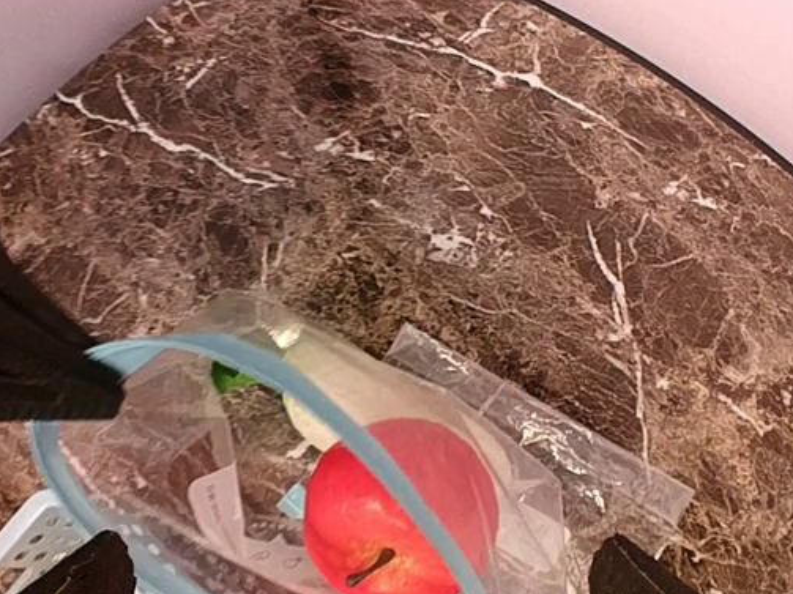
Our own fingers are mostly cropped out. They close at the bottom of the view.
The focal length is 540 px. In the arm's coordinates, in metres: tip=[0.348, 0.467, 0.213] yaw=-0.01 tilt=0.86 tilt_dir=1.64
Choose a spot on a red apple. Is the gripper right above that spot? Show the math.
Red apple: pixel (366, 545)
Spot straight below the gripper: (388, 547)
Offset right in the image ≈ -0.008 m
Offset up in the image ≈ 0.000 m
Image right, in the arm's axes = (cos(yaw), sin(yaw)) = (cos(-0.01), sin(-0.01)) = (1.000, -0.010)
Image up, in the arm's axes = (-sin(yaw), cos(yaw)) = (0.010, 1.000)
Move = offset right × image right + offset up × image up = -0.008 × (1.000, -0.010) + 0.000 × (0.010, 1.000) = (-0.008, 0.000) m
Target = tip + move = (0.348, 0.467) + (-0.008, 0.000) = (0.340, 0.467) m
Length of the move = √((-0.008)² + 0.000²) = 0.008 m
Lined up (within 0.02 m)? 0.008 < 0.02, so yes
